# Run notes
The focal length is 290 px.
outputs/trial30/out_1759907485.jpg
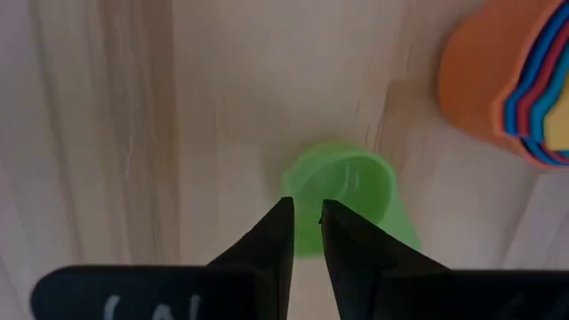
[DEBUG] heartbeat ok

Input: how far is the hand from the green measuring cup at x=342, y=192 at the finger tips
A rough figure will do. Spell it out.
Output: forty-nine millimetres
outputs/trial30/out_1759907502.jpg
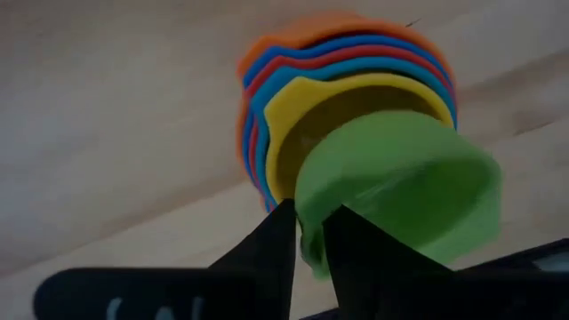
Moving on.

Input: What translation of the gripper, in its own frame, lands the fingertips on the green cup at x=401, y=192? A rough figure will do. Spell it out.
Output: right: thirty-six millimetres, up: five millimetres, forward: seven millimetres
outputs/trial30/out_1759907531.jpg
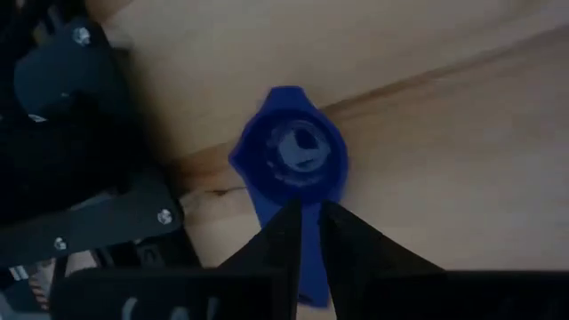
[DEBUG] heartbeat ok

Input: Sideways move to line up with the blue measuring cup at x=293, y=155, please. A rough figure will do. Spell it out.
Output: left: seven millimetres
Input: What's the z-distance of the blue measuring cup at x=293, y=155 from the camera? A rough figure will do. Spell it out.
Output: one hundred forty-two millimetres
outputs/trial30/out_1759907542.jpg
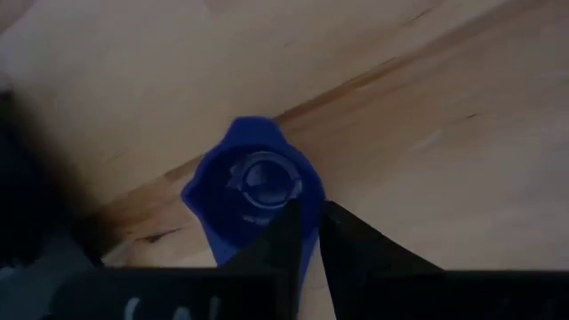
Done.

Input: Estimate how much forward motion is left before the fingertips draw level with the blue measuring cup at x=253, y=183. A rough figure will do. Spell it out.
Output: eighteen millimetres
